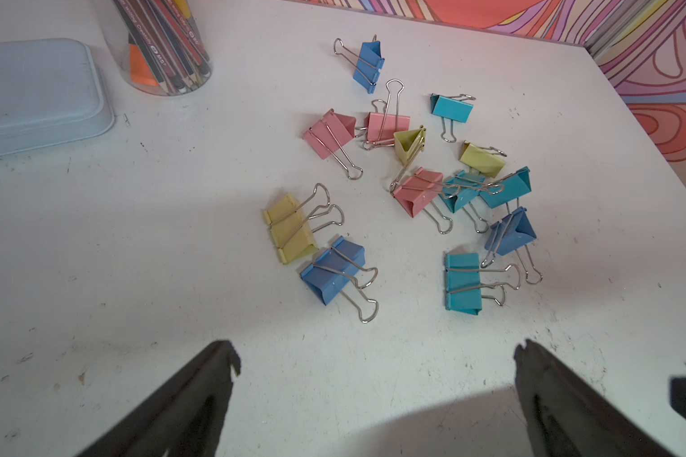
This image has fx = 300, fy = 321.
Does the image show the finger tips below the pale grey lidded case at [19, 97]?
yes
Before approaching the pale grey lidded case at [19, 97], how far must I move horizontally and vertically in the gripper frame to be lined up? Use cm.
left 27.4; up 4.2
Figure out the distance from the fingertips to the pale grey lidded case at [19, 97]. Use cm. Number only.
32.9
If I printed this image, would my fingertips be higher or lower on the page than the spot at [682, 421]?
higher
